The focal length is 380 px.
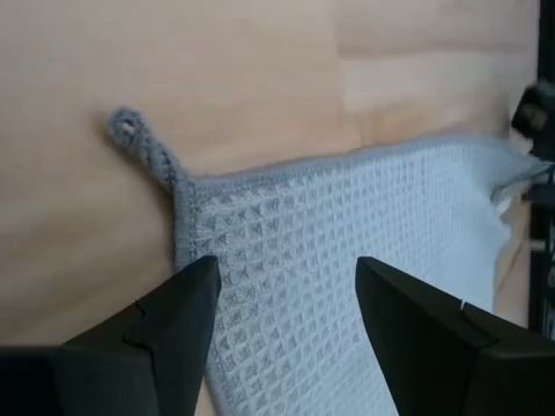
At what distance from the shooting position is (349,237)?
158mm

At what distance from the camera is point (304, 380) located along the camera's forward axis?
14.1 cm

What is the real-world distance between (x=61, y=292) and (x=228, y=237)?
1.89 inches

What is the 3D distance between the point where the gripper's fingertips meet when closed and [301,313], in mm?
34

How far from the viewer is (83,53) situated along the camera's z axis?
0.270ft

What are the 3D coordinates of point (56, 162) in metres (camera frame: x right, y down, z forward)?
(-0.049, -0.010, 0.079)

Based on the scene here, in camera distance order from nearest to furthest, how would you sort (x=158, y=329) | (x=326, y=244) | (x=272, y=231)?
(x=158, y=329)
(x=272, y=231)
(x=326, y=244)

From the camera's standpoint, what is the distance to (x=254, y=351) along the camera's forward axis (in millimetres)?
122

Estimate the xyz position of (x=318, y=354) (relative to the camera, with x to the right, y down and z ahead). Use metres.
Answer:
(0.016, 0.057, 0.146)

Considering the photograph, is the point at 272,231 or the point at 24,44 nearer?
the point at 24,44

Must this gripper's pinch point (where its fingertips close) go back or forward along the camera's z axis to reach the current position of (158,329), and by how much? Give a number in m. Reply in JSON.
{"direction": "back", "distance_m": 0.046}

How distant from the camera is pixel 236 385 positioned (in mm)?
118

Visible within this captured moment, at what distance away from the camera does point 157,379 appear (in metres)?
0.061

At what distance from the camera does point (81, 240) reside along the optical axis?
0.084 m

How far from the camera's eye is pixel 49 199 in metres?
0.079

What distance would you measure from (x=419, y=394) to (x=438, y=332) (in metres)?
0.017

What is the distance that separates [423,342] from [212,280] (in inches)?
2.02

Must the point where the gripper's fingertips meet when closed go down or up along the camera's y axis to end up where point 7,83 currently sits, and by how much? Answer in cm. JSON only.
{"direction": "up", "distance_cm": 4.5}

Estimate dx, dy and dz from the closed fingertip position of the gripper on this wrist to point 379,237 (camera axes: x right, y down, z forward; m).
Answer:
(0.044, -0.007, 0.066)

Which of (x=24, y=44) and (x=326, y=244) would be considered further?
(x=326, y=244)

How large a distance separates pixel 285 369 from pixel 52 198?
9.6 centimetres

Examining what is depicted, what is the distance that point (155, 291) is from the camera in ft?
0.259

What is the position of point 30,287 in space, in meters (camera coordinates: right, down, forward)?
(-0.053, 0.017, 0.077)

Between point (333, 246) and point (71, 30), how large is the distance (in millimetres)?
112

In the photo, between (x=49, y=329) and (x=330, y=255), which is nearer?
(x=49, y=329)

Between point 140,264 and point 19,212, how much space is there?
1.23 inches

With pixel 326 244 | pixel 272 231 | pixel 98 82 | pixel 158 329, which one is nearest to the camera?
pixel 158 329
